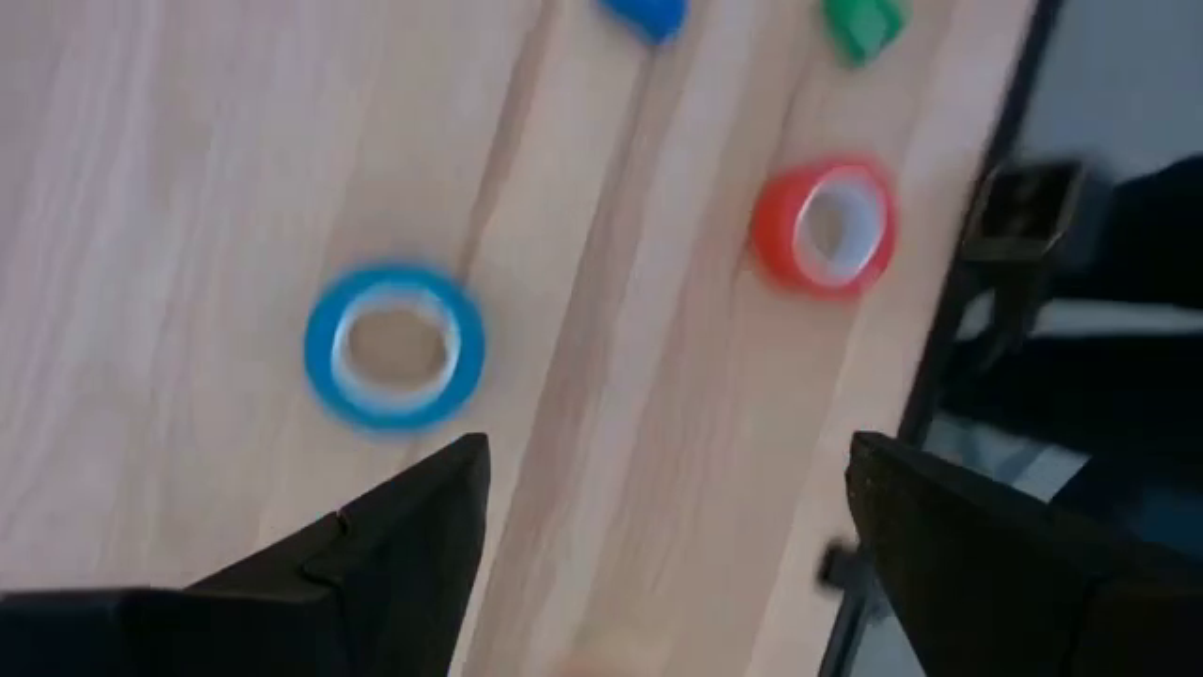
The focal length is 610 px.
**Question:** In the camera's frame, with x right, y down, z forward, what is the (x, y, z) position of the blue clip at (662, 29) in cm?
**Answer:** (2.2, -12.5, 24.0)

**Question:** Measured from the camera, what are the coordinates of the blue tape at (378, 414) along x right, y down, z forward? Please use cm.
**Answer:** (-7.9, 2.4, 21.0)

